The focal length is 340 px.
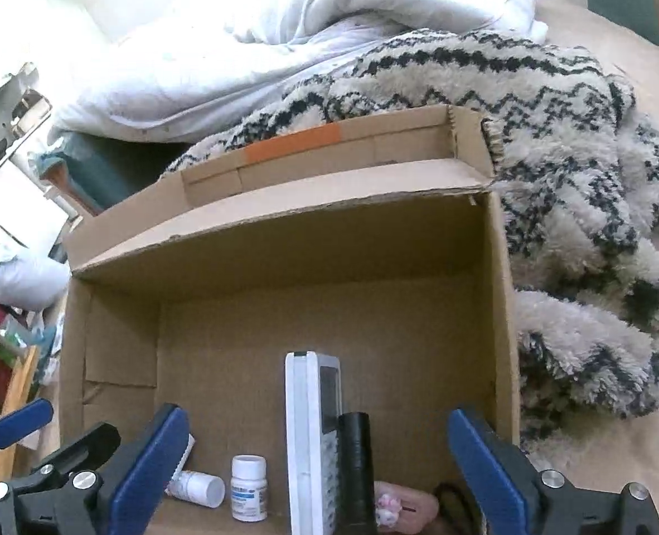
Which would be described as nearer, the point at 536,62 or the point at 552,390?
the point at 552,390

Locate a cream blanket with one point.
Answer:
(574, 167)

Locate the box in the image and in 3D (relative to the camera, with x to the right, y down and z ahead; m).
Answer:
(501,318), at (0.065, 0.018, 0.118)

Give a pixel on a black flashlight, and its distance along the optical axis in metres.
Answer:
[357,482], 0.171 metres

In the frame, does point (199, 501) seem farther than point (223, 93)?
No

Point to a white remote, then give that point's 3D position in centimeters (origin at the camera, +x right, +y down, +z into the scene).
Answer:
(311,450), at (-1.0, 10.1, 17.1)

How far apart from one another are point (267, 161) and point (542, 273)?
10.47 inches

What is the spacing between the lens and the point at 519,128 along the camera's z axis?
25.6 cm

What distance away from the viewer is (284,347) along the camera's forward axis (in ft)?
0.804

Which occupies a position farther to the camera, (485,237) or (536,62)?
(536,62)

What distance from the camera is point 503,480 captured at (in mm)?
65

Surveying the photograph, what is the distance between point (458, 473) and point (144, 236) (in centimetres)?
28.2

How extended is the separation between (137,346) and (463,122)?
1.029 ft

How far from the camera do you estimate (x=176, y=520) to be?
0.175 meters

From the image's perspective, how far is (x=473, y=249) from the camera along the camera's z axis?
178mm

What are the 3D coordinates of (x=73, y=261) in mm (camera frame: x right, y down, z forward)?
(-201, -12, 218)

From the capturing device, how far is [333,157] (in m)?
0.313

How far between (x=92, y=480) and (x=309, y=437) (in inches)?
5.29

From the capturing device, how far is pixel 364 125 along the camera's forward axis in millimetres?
296

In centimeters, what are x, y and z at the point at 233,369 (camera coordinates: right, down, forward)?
(-7.5, 7.9, 25.3)

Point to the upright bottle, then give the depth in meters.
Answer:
(250, 489), 0.195 meters

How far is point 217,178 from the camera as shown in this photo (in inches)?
13.77

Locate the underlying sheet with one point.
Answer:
(658, 484)
